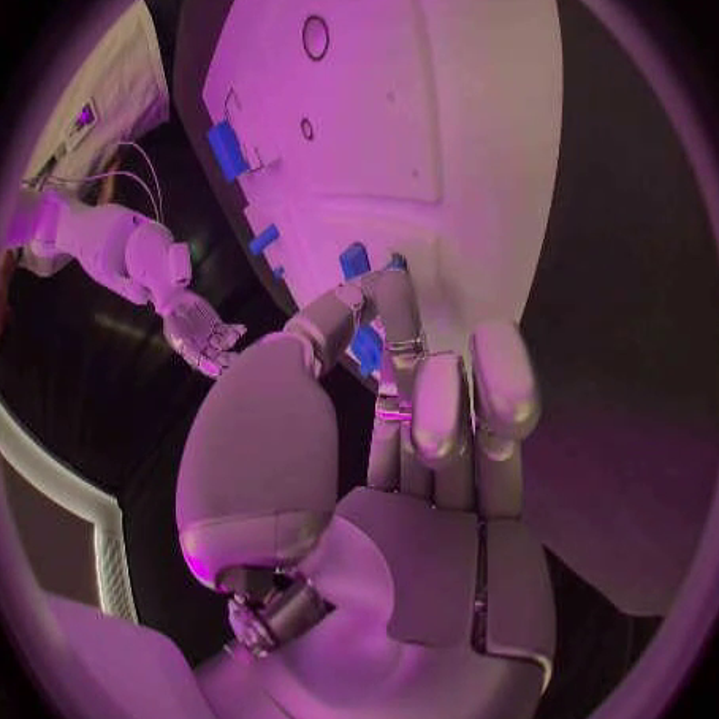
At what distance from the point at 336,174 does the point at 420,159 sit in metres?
0.065

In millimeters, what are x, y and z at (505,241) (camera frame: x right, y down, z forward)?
(70, -46, 83)

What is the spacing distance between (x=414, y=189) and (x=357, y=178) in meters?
0.040

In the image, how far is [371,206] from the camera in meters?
0.130

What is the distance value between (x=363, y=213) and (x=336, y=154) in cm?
3.8

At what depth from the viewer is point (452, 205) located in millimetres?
92

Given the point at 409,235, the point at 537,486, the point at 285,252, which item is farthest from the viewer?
the point at 285,252

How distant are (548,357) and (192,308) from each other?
438 millimetres

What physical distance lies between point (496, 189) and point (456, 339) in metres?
0.091

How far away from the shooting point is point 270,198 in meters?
0.223

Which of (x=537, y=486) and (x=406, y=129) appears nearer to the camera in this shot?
(x=406, y=129)

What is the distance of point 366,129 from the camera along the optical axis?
0.088 meters

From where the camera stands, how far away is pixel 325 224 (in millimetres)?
176

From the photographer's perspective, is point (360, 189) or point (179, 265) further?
point (179, 265)

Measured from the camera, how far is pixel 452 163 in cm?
7.8

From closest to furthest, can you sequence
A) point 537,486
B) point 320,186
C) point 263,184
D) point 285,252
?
1. point 320,186
2. point 537,486
3. point 263,184
4. point 285,252

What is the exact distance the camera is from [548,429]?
0.417ft

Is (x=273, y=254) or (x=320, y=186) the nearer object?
(x=320, y=186)

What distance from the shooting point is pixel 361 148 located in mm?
98

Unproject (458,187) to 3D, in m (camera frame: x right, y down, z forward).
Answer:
(0.047, -0.066, 0.084)

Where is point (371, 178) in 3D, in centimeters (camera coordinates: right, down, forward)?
(0.7, -8.4, 10.8)

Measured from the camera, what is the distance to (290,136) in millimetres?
127

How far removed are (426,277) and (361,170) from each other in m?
0.066
